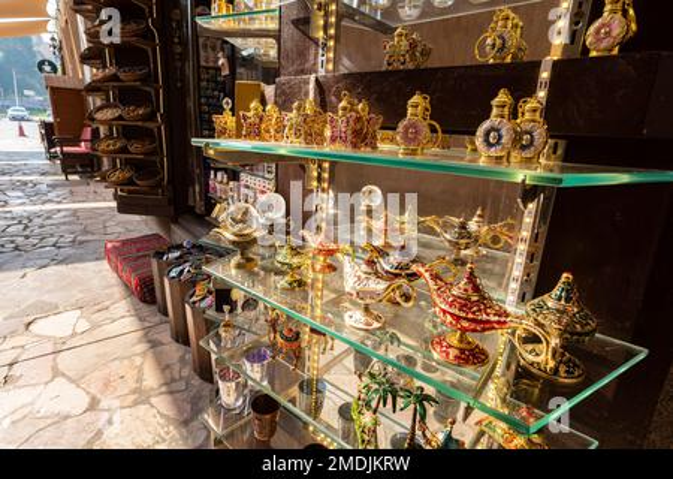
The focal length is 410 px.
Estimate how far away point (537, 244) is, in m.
0.602
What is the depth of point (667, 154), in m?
0.498
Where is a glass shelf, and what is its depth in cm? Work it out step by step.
Pixel: (420, 357)
Edge pixels: (205, 267), (591, 392)
Span in pixels = √((591 - 205)² + (392 - 267)²) = 406 px
Physical span ≈ 54.0 cm
Distance = focal length · physical span / span in pixels = 410 · 54.0 / 406 = 54.5 cm
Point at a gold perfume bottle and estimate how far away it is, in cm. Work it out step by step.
Pixel: (497, 130)
Edge pixels: (489, 162), (506, 89)
Span in pixels = √((506 - 489)² + (162 - 89)²) = 75 px
Physical span ≈ 8.7 cm
Distance = focal length · physical span / span in pixels = 410 · 8.7 / 75 = 47.6 cm
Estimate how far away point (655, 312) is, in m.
0.535
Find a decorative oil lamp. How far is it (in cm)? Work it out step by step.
Pixel: (558, 333)
Edge pixels: (549, 379), (567, 273)
Span in pixels = √((567 - 549)² + (379 - 273)²) = 108 px
Physical span ≈ 13.1 cm
Distance = focal length · physical span / span in pixels = 410 · 13.1 / 108 = 49.7 cm
